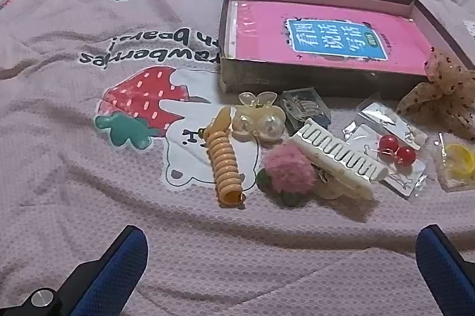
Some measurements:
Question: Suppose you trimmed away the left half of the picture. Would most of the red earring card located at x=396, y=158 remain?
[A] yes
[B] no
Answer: [A]

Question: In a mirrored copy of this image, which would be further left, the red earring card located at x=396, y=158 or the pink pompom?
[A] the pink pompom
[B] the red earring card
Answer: [B]

